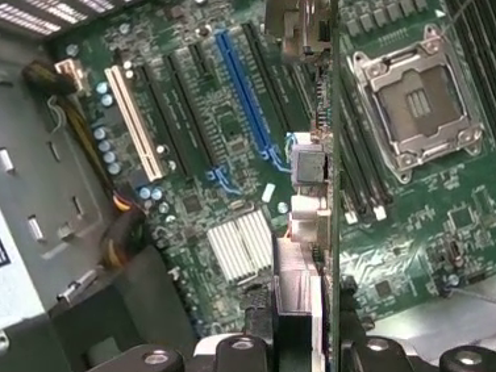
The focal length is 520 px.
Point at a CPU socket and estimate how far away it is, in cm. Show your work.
Pixel: (412, 87)
Edge pixels: (398, 51), (437, 157)
Size in pixels = √((437 − 398)² + (157 − 51)²) = 113 px
Real size ≈ 8.3 cm
Depth = focal length × real size / size in pixels = 520 × 8.3 / 113 = 38.2 cm
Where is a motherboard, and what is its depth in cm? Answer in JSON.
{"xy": [196, 104], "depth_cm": 38.0}
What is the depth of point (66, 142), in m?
0.35
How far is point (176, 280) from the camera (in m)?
0.39
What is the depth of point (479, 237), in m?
0.39
